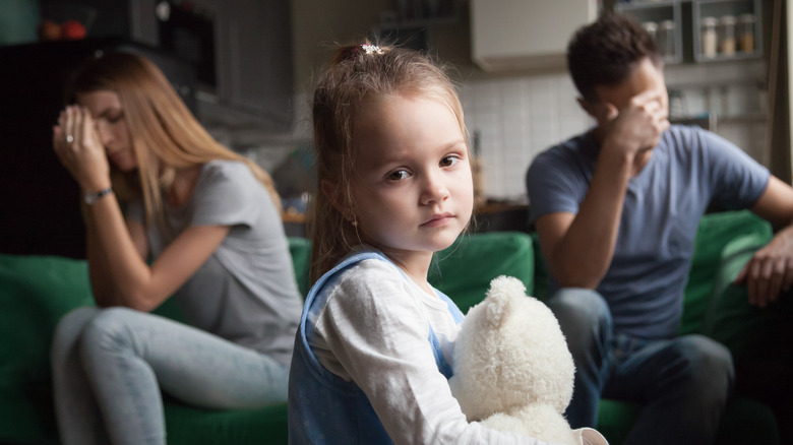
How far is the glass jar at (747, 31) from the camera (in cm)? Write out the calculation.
Endpoints: (746, 13), (746, 53)
True size ≈ 24.0 cm
Size in the image = 53 - 13 = 40 px
Focal length ≈ 660 px
Distance = focal length · true size / size in the image = 660 · 24.0 / 40 = 396.0 cm
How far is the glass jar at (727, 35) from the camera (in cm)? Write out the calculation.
Endpoints: (727, 15), (727, 56)
True size ≈ 25.2 cm
Size in the image = 56 - 15 = 41 px
Distance = focal length · true size / size in the image = 660 · 25.2 / 41 = 405.7 cm
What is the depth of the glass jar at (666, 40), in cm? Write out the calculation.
Endpoints: (667, 19), (667, 61)
True size ≈ 26.1 cm
Size in the image = 61 - 19 = 42 px
Distance = focal length · true size / size in the image = 660 · 26.1 / 42 = 410.1 cm
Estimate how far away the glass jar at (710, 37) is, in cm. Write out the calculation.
Endpoints: (709, 16), (709, 58)
True size ≈ 25.8 cm
Size in the image = 58 - 16 = 42 px
Distance = focal length · true size / size in the image = 660 · 25.8 / 42 = 405.4 cm
